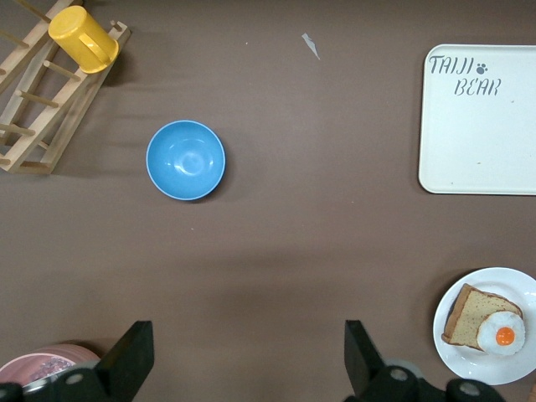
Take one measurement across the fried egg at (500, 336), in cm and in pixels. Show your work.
Actual size ≈ 7.6 cm
Edges: (500, 311), (500, 354)
Size in the image = 354 - 311 = 43 px
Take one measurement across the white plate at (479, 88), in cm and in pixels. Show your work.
Actual size ≈ 26.4 cm
Edges: (477, 192), (479, 45)
Size in the image = sqrt((479 - 477)^2 + (192 - 45)^2) = 147 px
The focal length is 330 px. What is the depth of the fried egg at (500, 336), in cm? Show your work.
Distance = focal length * actual size / size in the image = 330 * 7.6 / 43 = 58.3 cm
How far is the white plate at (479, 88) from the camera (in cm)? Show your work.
Distance = focal length * actual size / size in the image = 330 * 26.4 / 147 = 59.3 cm
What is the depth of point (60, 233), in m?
0.61
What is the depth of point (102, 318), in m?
0.62
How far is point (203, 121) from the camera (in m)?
0.59
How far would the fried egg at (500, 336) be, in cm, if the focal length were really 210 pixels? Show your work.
Distance = focal length * actual size / size in the image = 210 * 7.6 / 43 = 37.1 cm
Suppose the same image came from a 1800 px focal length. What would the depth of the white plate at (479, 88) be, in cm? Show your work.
Distance = focal length * actual size / size in the image = 1800 * 26.4 / 147 = 323.3 cm
